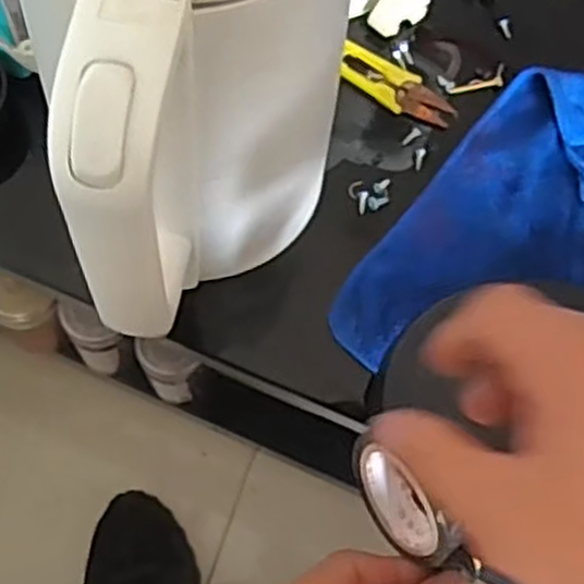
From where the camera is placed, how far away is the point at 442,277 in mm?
440

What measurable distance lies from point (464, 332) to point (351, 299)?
0.468 ft

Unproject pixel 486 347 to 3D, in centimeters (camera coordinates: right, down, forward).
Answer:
(6.4, 1.8, 28.1)

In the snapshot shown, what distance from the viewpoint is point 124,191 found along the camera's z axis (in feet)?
0.77

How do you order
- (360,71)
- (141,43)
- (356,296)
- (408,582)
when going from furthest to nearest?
(360,71)
(356,296)
(408,582)
(141,43)

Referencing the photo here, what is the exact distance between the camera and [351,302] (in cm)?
42.9

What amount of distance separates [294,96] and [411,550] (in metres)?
0.19

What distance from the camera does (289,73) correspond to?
30.5 cm

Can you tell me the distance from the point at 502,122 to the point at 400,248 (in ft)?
0.33

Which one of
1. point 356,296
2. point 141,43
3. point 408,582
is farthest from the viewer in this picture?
point 356,296

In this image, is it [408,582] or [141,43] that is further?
[408,582]

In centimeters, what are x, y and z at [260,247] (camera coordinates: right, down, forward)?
(-1.6, -2.3, 42.0)

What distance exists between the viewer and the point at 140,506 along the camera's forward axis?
2.523 feet

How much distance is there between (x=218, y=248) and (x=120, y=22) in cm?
18.0

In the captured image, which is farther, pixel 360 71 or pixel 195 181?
pixel 360 71

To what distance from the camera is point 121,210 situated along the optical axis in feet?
0.80

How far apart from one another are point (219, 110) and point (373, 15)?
0.725 feet

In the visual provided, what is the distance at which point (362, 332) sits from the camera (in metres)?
0.43

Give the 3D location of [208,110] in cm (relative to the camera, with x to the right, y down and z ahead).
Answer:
(-3.1, -6.7, 29.9)

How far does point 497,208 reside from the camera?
45.2cm

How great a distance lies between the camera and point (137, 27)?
23.3 cm

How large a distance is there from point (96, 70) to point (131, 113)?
1.6 centimetres

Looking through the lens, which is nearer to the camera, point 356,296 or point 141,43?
point 141,43
